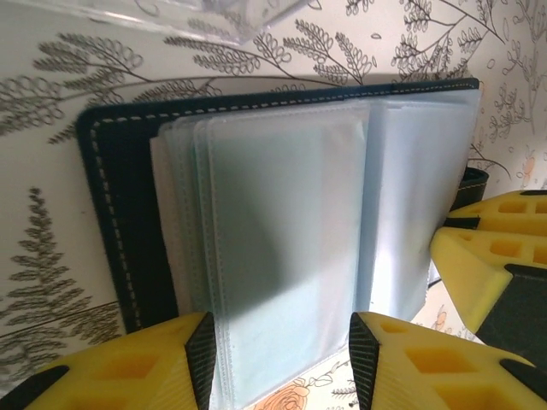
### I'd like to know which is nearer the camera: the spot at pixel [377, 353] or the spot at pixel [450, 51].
spot at pixel [377, 353]

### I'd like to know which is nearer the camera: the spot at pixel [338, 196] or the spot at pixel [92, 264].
spot at pixel [92, 264]

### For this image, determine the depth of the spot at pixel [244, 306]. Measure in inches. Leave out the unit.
3.7

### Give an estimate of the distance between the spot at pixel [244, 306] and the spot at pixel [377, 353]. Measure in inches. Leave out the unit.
1.5

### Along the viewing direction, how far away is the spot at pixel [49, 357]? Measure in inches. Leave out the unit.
3.3

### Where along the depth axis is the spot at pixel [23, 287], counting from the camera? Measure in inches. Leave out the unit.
3.0

